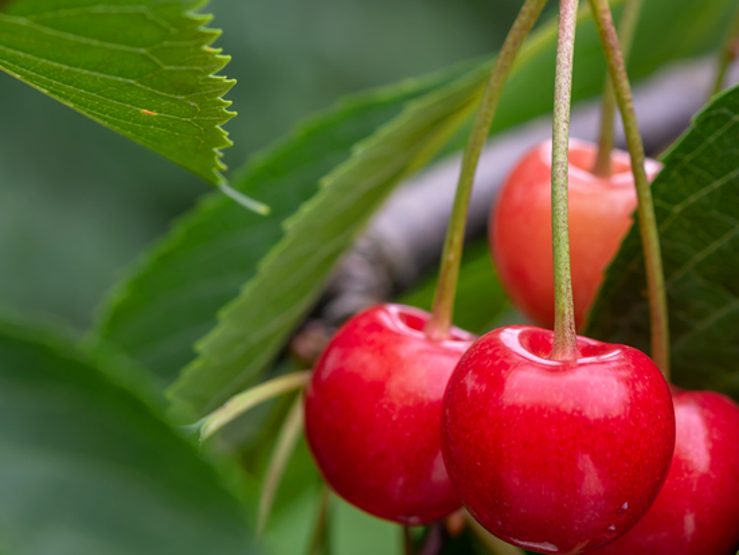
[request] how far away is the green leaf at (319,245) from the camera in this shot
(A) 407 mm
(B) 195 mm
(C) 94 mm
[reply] (B) 195 mm
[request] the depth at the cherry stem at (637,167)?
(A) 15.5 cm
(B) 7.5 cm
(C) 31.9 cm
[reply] (A) 15.5 cm
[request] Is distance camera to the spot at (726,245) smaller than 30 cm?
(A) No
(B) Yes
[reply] (B) Yes
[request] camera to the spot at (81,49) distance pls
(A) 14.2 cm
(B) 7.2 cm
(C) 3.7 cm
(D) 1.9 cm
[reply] (A) 14.2 cm
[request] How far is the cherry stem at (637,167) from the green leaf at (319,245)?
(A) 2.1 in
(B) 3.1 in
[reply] (A) 2.1 in
